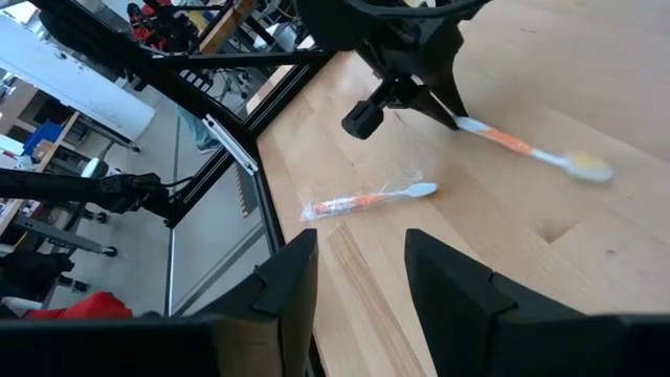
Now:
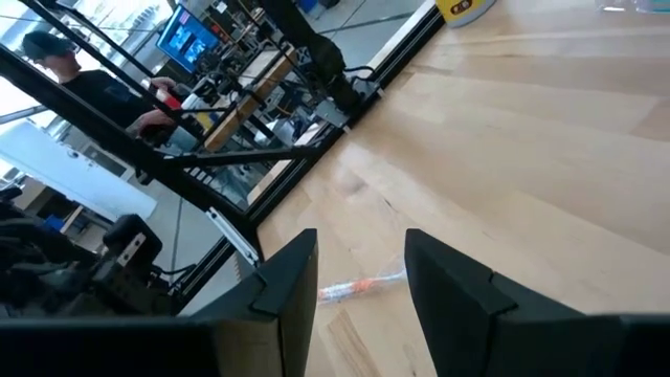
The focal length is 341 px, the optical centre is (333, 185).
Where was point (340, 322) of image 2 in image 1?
[341, 234]
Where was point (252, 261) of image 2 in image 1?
[252, 171]
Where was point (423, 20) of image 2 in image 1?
out of view
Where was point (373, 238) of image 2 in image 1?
[379, 152]
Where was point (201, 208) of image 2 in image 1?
[197, 116]
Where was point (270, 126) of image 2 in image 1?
[270, 30]
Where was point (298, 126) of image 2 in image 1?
[301, 31]
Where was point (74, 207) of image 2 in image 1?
[70, 113]
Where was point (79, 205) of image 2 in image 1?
[74, 111]
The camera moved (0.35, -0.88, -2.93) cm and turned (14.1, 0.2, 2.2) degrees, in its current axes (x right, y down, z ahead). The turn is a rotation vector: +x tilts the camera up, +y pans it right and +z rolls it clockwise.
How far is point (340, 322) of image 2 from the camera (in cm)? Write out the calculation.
In image 1: (341, 234)
Lens distortion: small
Without the rotation = (341, 234) rotated by (-14.1, -0.2, -2.2) degrees = (344, 324)
Parallax in x = 344 - 340 = 4 px, too small to triangulate
Depth ≈ 41.5 cm
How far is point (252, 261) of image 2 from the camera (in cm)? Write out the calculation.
In image 1: (252, 171)
Lens distortion: small
Without the rotation = (252, 171) rotated by (-14.1, -0.2, -2.2) degrees = (250, 259)
Parallax in x = 250 - 252 = -2 px, too small to triangulate
Depth ≈ 65.7 cm
